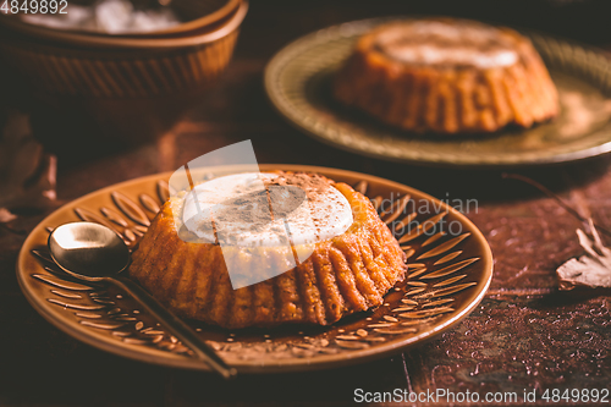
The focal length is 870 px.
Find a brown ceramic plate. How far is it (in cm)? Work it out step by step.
Position in the image: (270, 348)
Edges: (21, 286), (490, 279)
Apparent size = √((490 − 21)² + (286 − 279)²) = 469 px
Real size ≈ 17.4 cm
Depth = focal length × real size / apparent size = 870 × 17.4 / 469 = 32.3 cm
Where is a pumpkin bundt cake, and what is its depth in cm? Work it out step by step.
Position in the image: (267, 256)
Edges: (135, 253), (401, 251)
Apparent size = √((401 − 135)² + (253 − 251)²) = 266 px
Real size ≈ 10.2 cm
Depth = focal length × real size / apparent size = 870 × 10.2 / 266 = 33.4 cm
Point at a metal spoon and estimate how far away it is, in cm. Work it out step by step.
Position in the image: (106, 267)
Edges: (58, 227), (234, 374)
Apparent size = √((234 − 58)² + (374 − 227)²) = 229 px
Real size ≈ 9.0 cm
Depth = focal length × real size / apparent size = 870 × 9.0 / 229 = 34.2 cm
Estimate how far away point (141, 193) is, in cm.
39.0
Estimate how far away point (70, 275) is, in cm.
33.6
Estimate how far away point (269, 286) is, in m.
0.323
